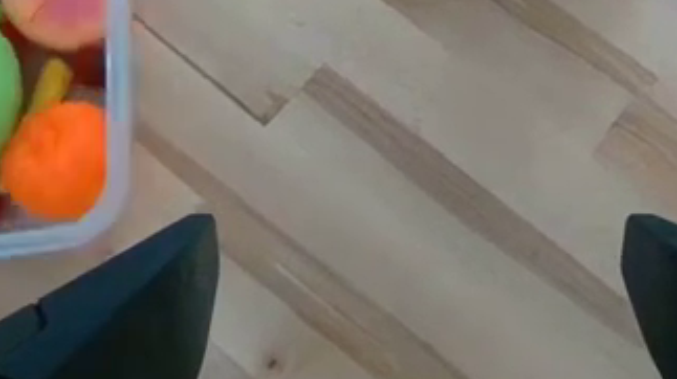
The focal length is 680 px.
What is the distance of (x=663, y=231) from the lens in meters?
0.097

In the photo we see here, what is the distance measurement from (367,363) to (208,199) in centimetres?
10.4

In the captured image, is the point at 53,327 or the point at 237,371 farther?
the point at 237,371

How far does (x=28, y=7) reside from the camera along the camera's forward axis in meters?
0.300

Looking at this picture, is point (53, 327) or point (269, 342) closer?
point (53, 327)

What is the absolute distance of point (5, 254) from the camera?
0.907 feet

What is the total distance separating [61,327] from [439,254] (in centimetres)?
25.7

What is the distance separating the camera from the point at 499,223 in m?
0.318

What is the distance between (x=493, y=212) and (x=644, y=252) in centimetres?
22.1

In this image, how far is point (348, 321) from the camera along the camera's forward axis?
1.022ft

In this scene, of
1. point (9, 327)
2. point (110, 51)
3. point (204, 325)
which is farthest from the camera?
point (110, 51)

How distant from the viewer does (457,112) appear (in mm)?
328

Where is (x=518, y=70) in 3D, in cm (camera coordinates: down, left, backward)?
(-6.0, -9.0, -33.2)

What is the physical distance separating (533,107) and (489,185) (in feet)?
0.149

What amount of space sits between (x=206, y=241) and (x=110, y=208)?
19.9 cm

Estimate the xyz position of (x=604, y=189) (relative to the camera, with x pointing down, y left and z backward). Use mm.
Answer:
(0, -128, -320)

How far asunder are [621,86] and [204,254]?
11.31 inches

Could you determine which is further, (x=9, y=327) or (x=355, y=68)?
(x=355, y=68)

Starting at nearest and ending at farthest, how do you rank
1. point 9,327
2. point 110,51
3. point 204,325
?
point 9,327 < point 204,325 < point 110,51

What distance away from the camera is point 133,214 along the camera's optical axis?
1.059ft

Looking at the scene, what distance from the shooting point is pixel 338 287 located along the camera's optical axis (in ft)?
1.031

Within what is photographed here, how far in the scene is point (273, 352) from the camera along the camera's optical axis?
310 mm

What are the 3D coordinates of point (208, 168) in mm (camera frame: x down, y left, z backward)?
(-11, 61, -326)
